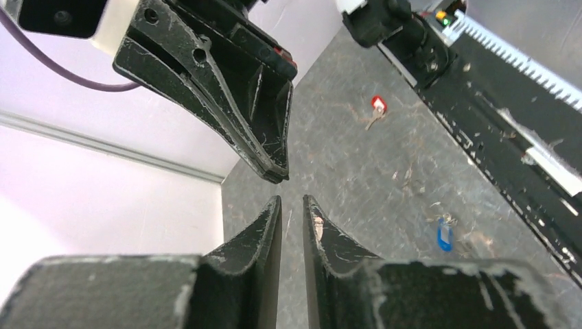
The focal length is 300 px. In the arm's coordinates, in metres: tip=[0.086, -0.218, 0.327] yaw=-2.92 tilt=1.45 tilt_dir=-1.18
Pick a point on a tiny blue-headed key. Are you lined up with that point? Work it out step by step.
Tiny blue-headed key: pixel (445, 231)
Where the gripper would land if it went straight down: (525, 263)
Offset right in the image ≈ -0.077 m
Offset up in the image ≈ 0.052 m
Image right, in the arm's axes = (cos(yaw), sin(yaw)) = (cos(-2.92), sin(-2.92)) = (-0.976, -0.220)
Image up, in the arm's axes = (-sin(yaw), cos(yaw)) = (0.220, -0.976)
Move = offset right × image right + offset up × image up = -0.077 × (-0.976, -0.220) + 0.052 × (0.220, -0.976) = (0.087, -0.034) m
Goal = tip + move = (0.086, -0.218) + (0.087, -0.034) = (0.173, -0.252) m
Distance to move = √(0.087² + (-0.034)²) = 0.093 m
Lined up (within 0.02 m)? 0.093 ≥ 0.02, so no
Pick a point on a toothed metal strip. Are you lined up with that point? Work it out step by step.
Toothed metal strip: pixel (566, 92)
Where the gripper would land if it went straight down: (525, 263)
Offset right in the image ≈ 0.097 m
Offset up in the image ≈ 0.178 m
Image right, in the arm's axes = (cos(yaw), sin(yaw)) = (cos(-2.92), sin(-2.92)) = (-0.976, -0.220)
Image up, in the arm's axes = (-sin(yaw), cos(yaw)) = (0.220, -0.976)
Move = offset right × image right + offset up × image up = 0.097 × (-0.976, -0.220) + 0.178 × (0.220, -0.976) = (-0.056, -0.195) m
Goal = tip + move = (0.086, -0.218) + (-0.056, -0.195) = (0.030, -0.413) m
Distance to move = √((-0.056)² + (-0.195)²) = 0.203 m
Lined up (within 0.02 m)? 0.203 ≥ 0.02, so no
